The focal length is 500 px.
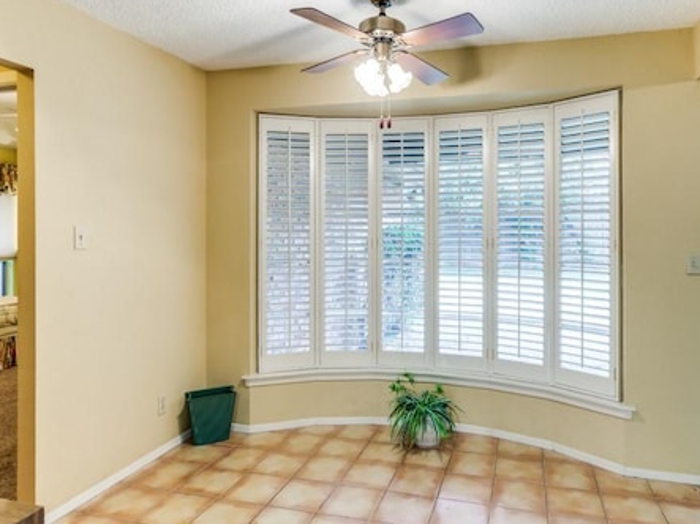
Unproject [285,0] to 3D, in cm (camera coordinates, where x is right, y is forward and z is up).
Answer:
(-32, 243, 131)

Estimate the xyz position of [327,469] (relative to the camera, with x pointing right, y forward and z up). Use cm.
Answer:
(-11, 308, -121)

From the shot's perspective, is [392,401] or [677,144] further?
[392,401]

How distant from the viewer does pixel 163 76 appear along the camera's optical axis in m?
3.24

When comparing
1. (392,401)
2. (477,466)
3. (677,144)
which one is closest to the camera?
(677,144)

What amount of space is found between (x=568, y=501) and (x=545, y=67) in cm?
244

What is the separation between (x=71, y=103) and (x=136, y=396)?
1698 mm

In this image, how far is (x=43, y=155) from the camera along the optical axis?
255 centimetres

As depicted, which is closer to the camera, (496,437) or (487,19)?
(487,19)

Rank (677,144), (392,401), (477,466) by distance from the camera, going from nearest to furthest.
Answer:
(677,144) < (477,466) < (392,401)

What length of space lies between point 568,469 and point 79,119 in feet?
11.0

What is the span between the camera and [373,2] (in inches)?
89.7

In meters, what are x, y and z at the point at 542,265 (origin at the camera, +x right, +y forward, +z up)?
(1.27, 3.15, -0.02)

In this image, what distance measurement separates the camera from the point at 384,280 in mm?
3639

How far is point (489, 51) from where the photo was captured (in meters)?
2.94

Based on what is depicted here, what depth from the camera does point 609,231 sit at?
2.82 meters

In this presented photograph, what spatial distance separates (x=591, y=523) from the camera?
2.39 m

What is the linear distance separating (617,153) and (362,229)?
5.80 feet

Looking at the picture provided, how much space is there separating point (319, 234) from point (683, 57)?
2.55 meters

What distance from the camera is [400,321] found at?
11.9 ft

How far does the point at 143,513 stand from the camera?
272 centimetres

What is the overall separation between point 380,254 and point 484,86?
1.38 m

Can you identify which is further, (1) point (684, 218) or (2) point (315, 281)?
(2) point (315, 281)
